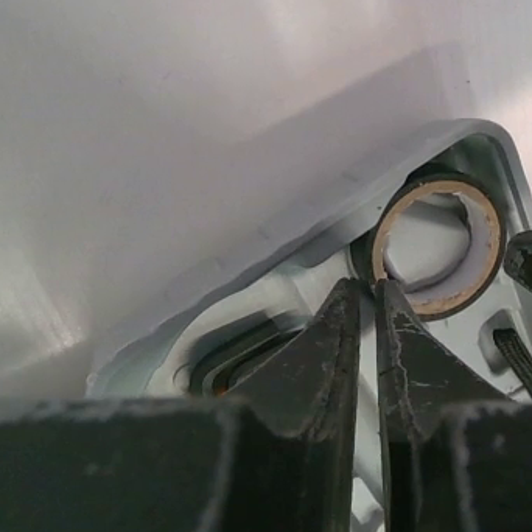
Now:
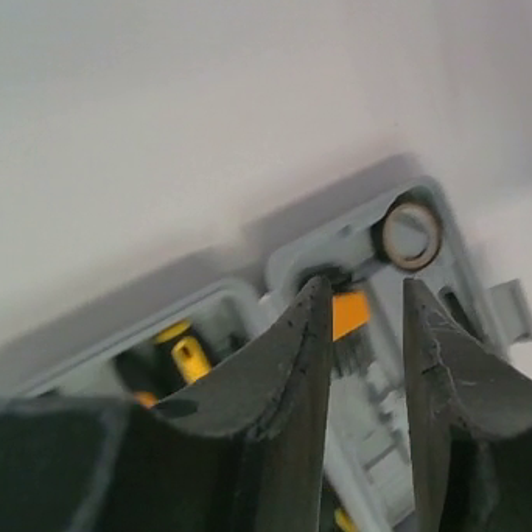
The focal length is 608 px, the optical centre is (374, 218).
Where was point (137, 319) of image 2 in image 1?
out of view
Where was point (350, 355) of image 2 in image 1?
hidden
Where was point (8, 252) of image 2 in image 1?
out of view
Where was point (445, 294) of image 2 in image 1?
[494, 332]
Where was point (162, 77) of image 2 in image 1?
out of view
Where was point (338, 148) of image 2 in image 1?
[277, 50]
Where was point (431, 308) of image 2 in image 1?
on the gripper
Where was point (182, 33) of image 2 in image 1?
out of view
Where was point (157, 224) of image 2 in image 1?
out of view
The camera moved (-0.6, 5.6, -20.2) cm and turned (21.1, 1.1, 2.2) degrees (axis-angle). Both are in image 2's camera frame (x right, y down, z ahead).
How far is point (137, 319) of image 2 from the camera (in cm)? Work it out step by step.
Match in image 1: out of view, so can't triangulate
Depth ≈ 29.1 cm
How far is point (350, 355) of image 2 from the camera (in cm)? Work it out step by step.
Match in image 1: hidden, so can't triangulate
Depth ≈ 33.6 cm
